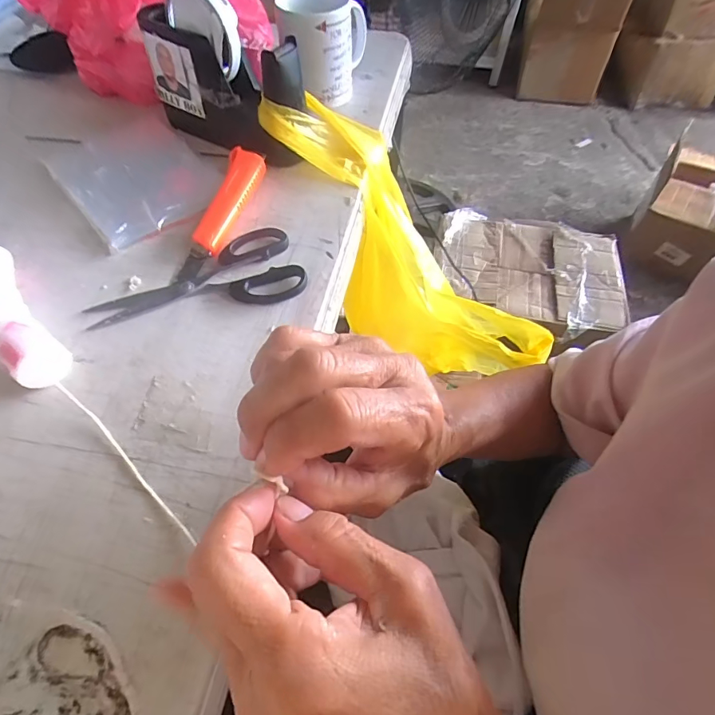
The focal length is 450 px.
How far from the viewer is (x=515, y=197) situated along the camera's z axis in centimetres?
156.3

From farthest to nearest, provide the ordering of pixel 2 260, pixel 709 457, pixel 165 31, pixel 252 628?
pixel 165 31 > pixel 2 260 > pixel 709 457 > pixel 252 628

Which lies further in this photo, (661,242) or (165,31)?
(661,242)

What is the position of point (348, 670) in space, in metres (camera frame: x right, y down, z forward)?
(-0.003, 0.088, 0.125)

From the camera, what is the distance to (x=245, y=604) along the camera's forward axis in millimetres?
128

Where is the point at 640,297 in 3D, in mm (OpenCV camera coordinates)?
(854, -182, 1344)

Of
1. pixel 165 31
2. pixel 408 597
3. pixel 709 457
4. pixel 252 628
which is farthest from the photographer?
pixel 165 31

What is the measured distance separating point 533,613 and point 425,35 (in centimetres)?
151.7

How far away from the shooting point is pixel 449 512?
0.38 metres

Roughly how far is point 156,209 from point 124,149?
0.12 metres

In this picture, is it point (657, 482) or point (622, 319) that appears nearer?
point (657, 482)

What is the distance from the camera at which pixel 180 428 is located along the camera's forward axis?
0.30 meters

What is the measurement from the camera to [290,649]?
0.12m

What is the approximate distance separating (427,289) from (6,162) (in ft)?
1.54

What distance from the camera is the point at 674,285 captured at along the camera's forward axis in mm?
1317

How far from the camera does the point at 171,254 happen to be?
1.278ft

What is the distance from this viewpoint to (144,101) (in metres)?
0.54

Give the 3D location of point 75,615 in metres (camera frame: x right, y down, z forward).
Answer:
(-0.152, 0.139, 0.240)

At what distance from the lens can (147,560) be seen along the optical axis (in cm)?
25.7

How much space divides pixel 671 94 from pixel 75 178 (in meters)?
2.11

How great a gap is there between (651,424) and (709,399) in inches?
1.14

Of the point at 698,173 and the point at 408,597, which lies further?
the point at 698,173

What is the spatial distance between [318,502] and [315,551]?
0.02 m
